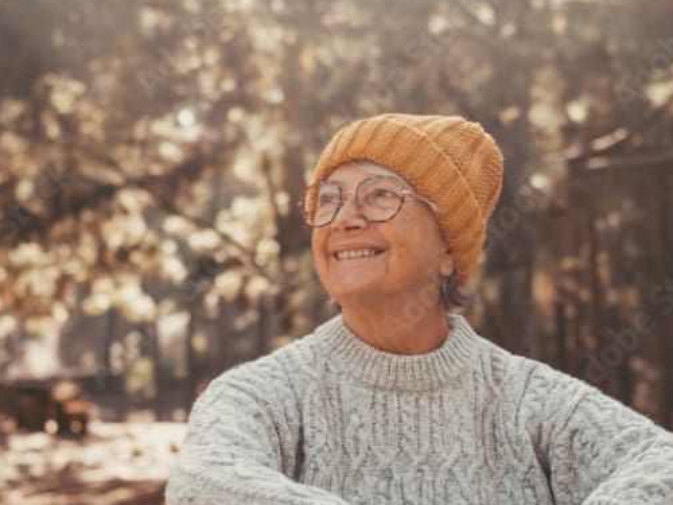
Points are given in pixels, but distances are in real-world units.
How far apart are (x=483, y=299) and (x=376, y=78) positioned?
230cm

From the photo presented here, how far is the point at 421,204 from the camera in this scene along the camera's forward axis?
10.4 ft

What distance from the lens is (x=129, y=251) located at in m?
19.6

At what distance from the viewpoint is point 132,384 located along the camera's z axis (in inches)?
1855

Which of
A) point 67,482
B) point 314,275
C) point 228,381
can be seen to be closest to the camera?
point 228,381

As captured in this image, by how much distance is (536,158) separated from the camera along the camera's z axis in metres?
13.9

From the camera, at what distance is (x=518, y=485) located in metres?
3.05

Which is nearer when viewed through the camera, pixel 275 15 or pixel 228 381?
pixel 228 381

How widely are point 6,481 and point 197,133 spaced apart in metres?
7.38

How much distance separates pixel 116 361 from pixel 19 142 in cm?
4844

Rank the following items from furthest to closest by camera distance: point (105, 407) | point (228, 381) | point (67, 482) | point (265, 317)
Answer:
point (105, 407)
point (265, 317)
point (67, 482)
point (228, 381)

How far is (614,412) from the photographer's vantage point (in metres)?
3.07

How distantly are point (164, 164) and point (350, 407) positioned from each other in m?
16.1

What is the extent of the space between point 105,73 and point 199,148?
316 centimetres

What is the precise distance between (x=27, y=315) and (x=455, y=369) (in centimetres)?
1748

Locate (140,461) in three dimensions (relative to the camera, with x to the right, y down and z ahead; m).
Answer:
(-3.38, 3.60, 25.00)

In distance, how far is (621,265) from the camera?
83.1 ft

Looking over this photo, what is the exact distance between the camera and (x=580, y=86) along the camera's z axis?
18.9 m

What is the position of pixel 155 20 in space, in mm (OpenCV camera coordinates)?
(-2020, -2580, 16321)

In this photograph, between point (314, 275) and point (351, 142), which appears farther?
point (314, 275)

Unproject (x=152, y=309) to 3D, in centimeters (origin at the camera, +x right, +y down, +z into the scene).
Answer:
(-282, 87, 2230)

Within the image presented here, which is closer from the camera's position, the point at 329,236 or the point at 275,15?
the point at 329,236

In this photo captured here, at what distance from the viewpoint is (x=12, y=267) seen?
737 inches
